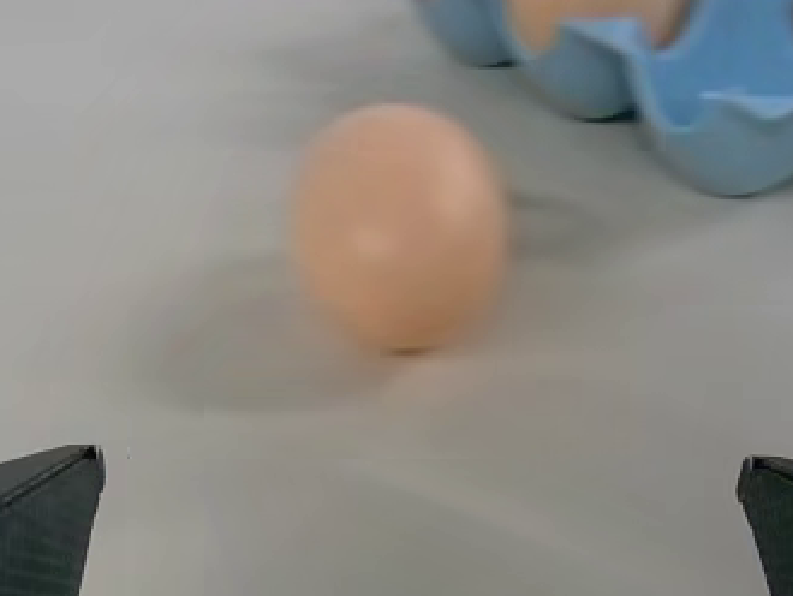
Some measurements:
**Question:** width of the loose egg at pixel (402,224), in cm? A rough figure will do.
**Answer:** It measures about 4 centimeters.

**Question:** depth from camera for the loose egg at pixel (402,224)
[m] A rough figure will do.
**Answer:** Depth: 0.16 meters.

